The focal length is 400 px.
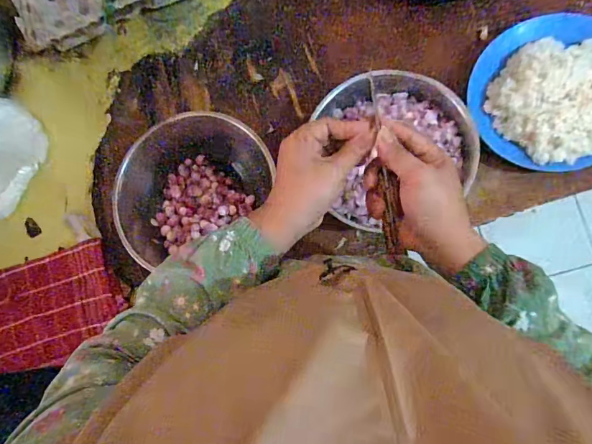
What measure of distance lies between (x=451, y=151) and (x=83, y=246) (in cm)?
57.6

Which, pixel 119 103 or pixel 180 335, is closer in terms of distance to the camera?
pixel 180 335

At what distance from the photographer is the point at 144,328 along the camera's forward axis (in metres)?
0.335

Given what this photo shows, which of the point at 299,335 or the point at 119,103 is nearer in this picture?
the point at 299,335

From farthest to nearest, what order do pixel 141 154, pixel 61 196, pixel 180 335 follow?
pixel 61 196 > pixel 141 154 > pixel 180 335

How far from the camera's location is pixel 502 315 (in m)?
0.336

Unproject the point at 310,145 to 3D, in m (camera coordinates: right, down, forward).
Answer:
(0.011, -0.069, 0.387)

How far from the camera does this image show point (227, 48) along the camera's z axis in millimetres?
707

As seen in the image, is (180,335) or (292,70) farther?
(292,70)

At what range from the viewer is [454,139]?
578 mm

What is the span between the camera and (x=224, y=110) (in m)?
0.681

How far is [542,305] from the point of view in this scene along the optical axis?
344 mm

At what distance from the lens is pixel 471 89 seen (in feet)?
2.003

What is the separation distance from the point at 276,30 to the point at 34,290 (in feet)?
1.928

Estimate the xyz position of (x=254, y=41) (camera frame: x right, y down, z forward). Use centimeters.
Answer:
(-7.3, -29.7, 70.4)

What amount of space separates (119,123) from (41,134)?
142 millimetres

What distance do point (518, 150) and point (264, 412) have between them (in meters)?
0.488

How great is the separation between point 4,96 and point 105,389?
0.651 metres

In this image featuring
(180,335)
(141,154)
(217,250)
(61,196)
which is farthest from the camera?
(61,196)

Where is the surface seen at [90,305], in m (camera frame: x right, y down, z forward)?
(-0.339, 0.138, 0.625)

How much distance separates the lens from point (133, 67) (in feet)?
2.332

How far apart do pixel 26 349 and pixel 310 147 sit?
0.587 meters

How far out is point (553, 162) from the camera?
1.895ft
